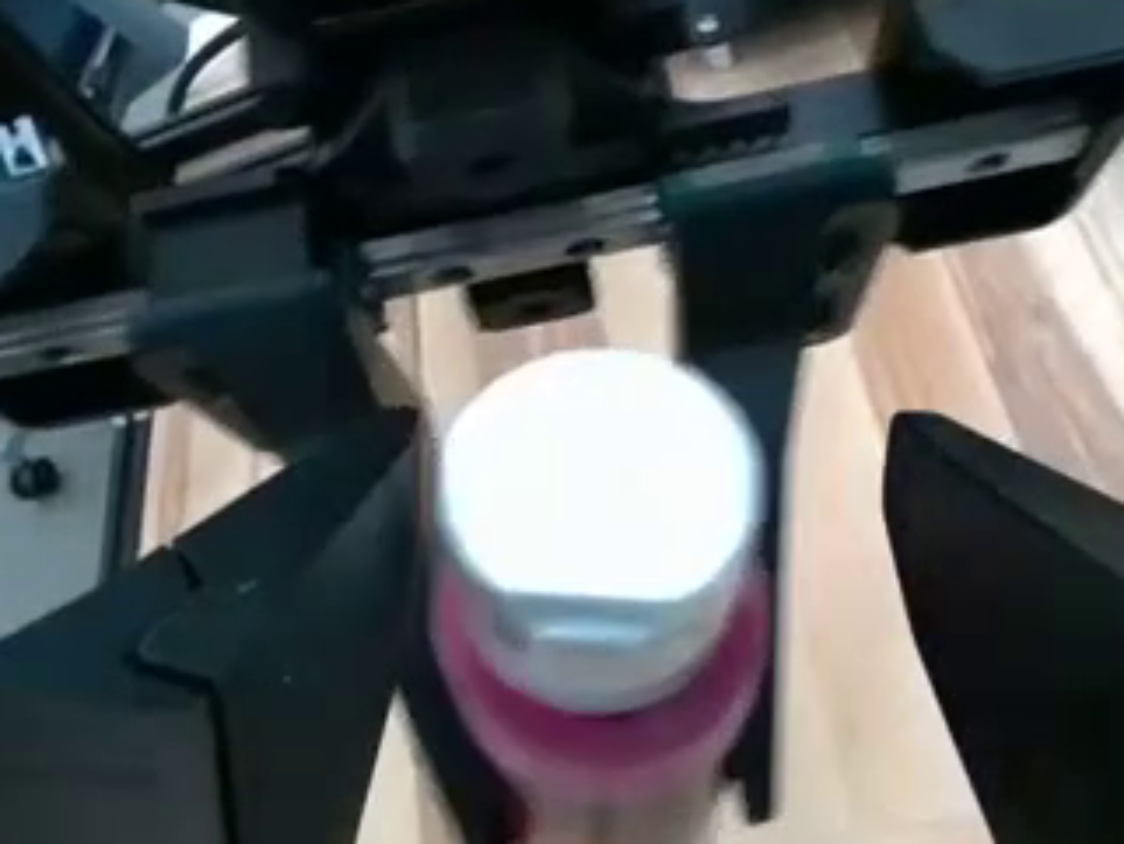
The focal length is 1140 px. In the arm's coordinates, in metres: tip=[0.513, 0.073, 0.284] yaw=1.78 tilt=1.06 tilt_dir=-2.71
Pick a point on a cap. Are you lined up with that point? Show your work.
Cap: pixel (597, 485)
Where the gripper would land if lowered straight down: (660, 455)
Error right in the image ≈ -0.002 m
Error up in the image ≈ -0.009 m
Image right, in the arm's axes = (cos(yaw), sin(yaw)) = (cos(1.78), sin(1.78)) = (-0.208, 0.978)
Image up, in the arm's axes = (-sin(yaw), cos(yaw)) = (-0.978, -0.208)
Move = error right * image right + error up * image up = -0.002 * (-0.208, 0.978) + (-0.009) * (-0.978, -0.208) = (0.009, 0.000) m
Goal = tip + move = (0.513, 0.073) + (0.009, 0.000) = (0.522, 0.073) m
Length of the move = sqrt(0.009^2 + 0.000^2) = 0.009 m
Lined up (within 0.02 m)? 0.009 < 0.02, so yes
